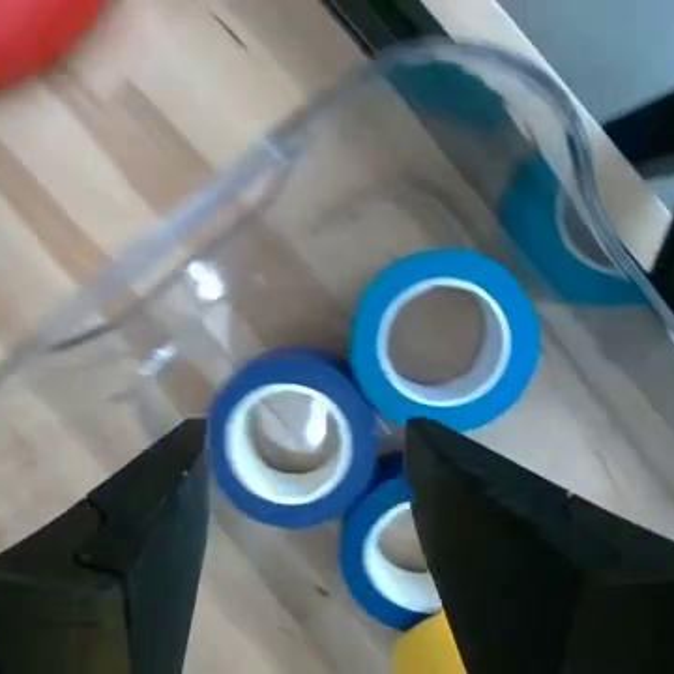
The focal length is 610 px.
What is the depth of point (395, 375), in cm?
20.6
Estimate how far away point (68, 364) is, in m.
0.251
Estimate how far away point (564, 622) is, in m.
0.061
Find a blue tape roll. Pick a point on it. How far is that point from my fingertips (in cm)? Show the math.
Where the fingertips would meet: pixel (316, 440), depth ≈ 10.9 cm
Blue tape roll: pixel (465, 401), depth ≈ 20.0 cm
Forward = object depth - fingertip depth = 20.0 - 10.9 = 9.1 cm
Right of the fingertips ≈ 5.8 cm
Down from the fingertips ≈ 0.3 cm
Straight-line distance = sqrt(forward^2 + right^2 + down^2) = sqrt(9.1^2 + 5.8^2 + 0.3^2) = 10.8 cm
